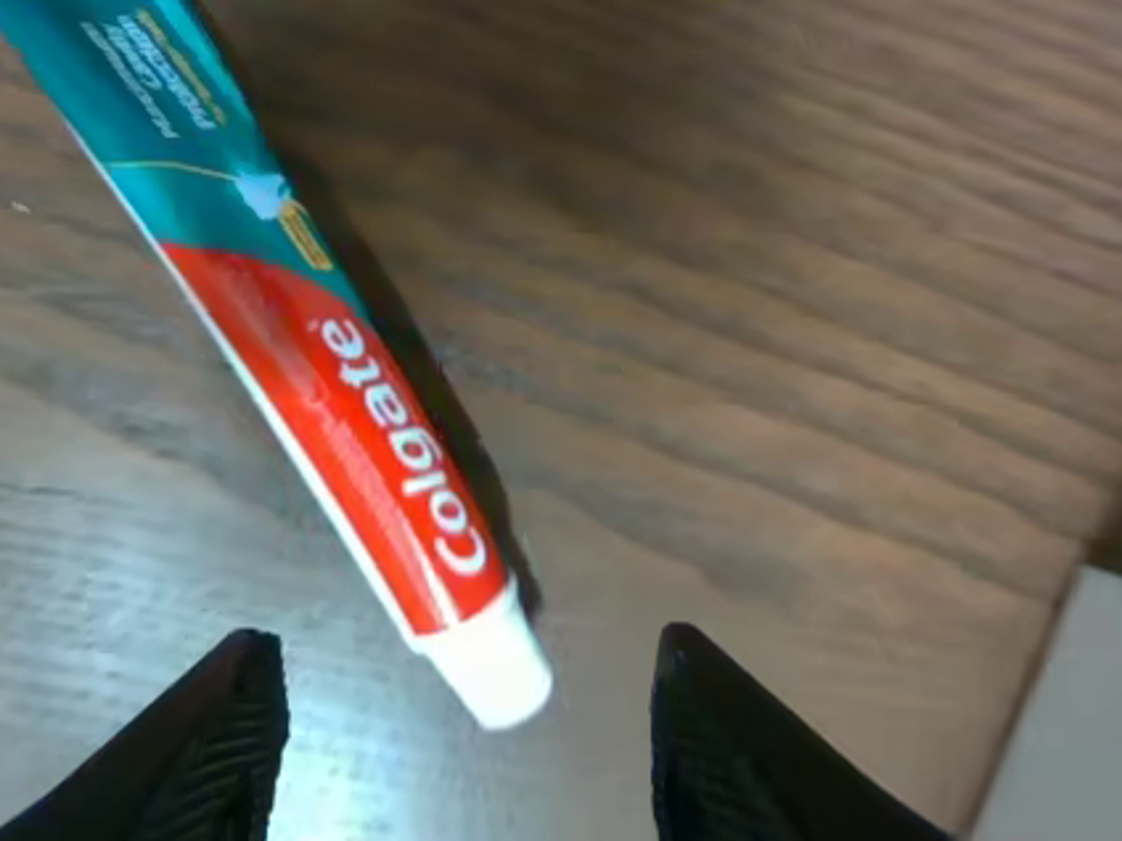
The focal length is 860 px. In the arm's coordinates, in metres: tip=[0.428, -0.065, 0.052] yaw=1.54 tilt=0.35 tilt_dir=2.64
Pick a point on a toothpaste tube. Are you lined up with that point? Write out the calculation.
Toothpaste tube: at (308, 366)
Going straight down, the gripper lands at: (399, 551)
Offset right in the image ≈ -0.014 m
Offset up in the image ≈ 0.029 m
Image right, in the arm's axes = (cos(yaw), sin(yaw)) = (cos(1.54), sin(1.54)) = (0.031, 1.000)
Image up, in the arm's axes = (-sin(yaw), cos(yaw)) = (-1.000, 0.031)
Move = offset right * image right + offset up * image up = -0.014 * (0.031, 1.000) + 0.029 * (-1.000, 0.031) = (-0.029, -0.013) m
Target = tip + move = (0.428, -0.065) + (-0.029, -0.013) = (0.399, -0.078) m
Distance to move = sqrt((-0.029)^2 + (-0.013)^2) = 0.032 m
Lined up (within 0.02 m)? 0.032 >= 0.02, so no
